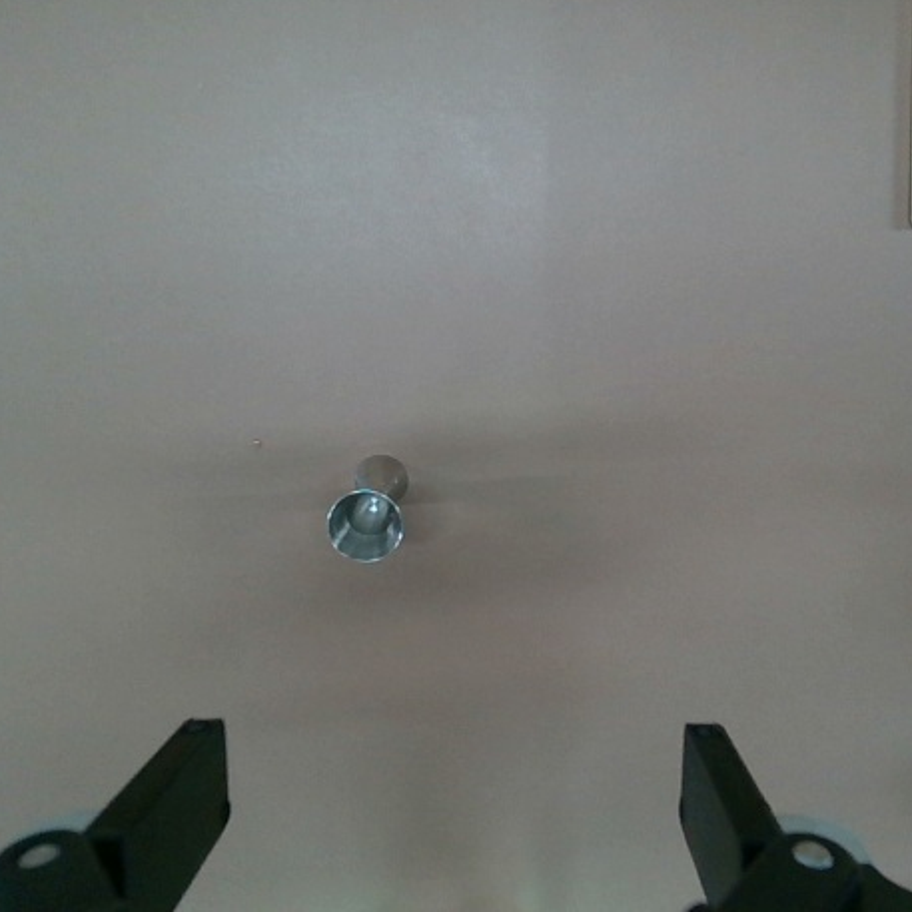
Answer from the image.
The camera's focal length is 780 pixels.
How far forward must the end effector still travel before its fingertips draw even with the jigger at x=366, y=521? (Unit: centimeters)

Still 37.9 centimeters.

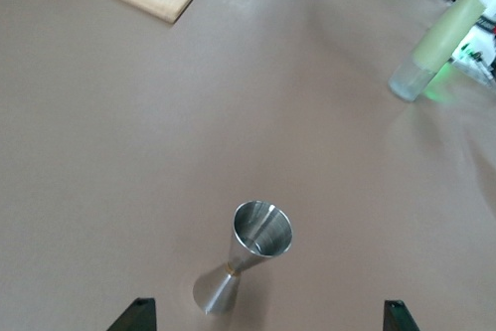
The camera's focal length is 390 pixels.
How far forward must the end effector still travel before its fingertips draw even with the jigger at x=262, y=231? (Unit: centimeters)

Still 13.2 centimeters.

